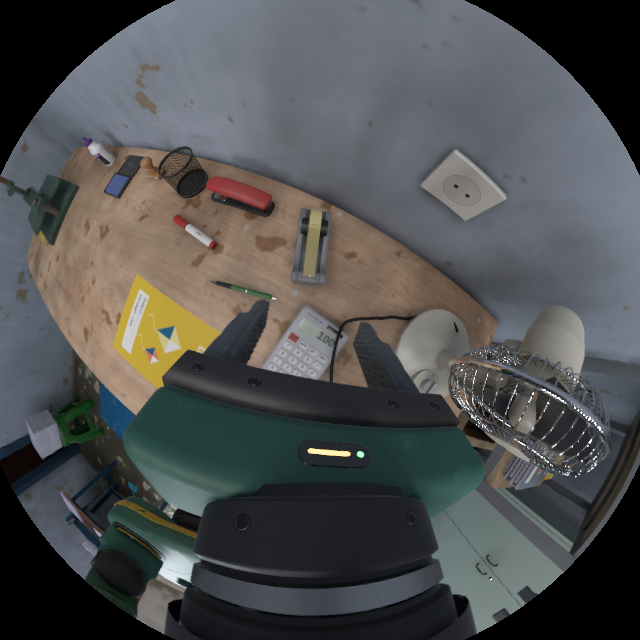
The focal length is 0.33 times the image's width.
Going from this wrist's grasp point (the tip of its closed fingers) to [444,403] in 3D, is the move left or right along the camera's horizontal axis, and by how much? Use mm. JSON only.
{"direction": "right", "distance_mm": 60}

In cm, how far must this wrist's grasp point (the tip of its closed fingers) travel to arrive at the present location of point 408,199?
24.9

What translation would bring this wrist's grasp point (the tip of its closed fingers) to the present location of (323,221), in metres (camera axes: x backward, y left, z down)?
(-0.149, -0.012, -0.172)

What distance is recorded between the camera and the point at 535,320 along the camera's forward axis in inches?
6.95

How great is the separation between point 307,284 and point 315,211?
127mm

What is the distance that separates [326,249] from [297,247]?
51 millimetres

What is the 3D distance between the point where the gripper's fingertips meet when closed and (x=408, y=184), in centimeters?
24.0

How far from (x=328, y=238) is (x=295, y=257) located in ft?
0.218

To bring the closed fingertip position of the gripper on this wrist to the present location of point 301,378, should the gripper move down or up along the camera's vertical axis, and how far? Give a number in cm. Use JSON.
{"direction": "down", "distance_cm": 1.8}

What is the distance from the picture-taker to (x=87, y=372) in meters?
1.061

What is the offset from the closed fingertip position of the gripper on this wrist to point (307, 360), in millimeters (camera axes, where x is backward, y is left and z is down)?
(-189, 16, 69)

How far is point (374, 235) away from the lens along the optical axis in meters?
0.398

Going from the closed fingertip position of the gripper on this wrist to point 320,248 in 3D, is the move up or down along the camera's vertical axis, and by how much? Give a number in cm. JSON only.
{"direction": "up", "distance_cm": 13.3}

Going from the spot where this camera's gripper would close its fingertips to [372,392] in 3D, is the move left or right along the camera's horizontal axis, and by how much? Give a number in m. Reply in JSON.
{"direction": "right", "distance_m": 0.026}

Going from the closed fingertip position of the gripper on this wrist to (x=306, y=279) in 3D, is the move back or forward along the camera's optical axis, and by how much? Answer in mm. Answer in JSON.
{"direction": "forward", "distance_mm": 148}

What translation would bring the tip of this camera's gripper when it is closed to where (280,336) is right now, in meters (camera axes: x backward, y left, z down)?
(-0.202, 0.067, 0.027)

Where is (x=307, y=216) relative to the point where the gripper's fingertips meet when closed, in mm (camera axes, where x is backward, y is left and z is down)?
(-178, 17, -197)

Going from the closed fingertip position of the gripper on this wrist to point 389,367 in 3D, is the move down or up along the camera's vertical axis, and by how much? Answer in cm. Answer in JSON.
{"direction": "down", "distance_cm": 2.5}

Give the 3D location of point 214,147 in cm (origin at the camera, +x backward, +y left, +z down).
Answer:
(-30.7, 22.7, -37.1)

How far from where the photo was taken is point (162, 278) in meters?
0.361
